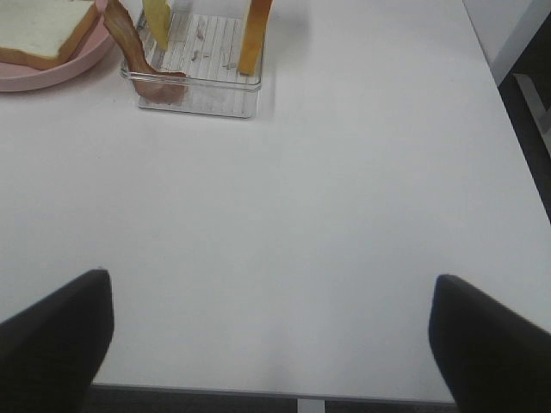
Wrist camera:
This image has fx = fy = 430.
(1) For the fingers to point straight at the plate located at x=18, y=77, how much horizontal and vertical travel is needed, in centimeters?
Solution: left 23.6 and up 2.6
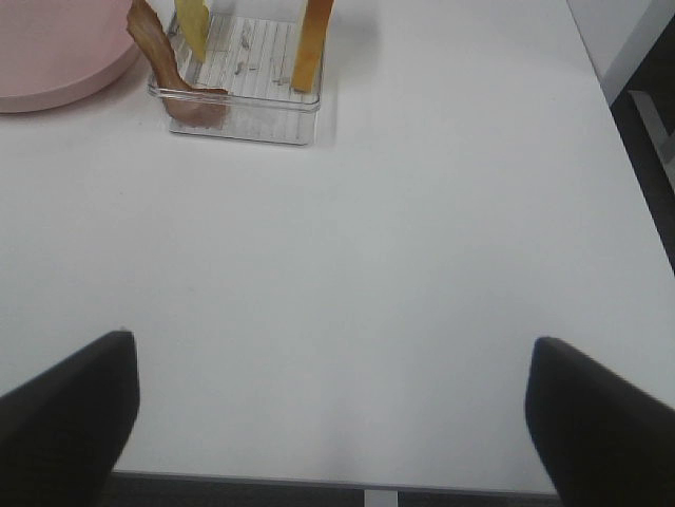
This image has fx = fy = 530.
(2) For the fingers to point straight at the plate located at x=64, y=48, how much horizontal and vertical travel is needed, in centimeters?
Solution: left 22.2 and up 5.8
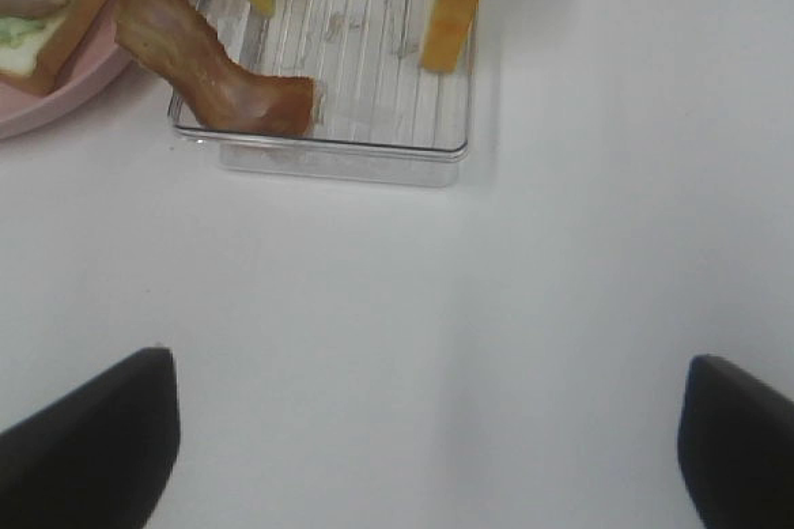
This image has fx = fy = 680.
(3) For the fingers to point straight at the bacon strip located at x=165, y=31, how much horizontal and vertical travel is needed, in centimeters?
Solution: left 10.9 and up 4.5
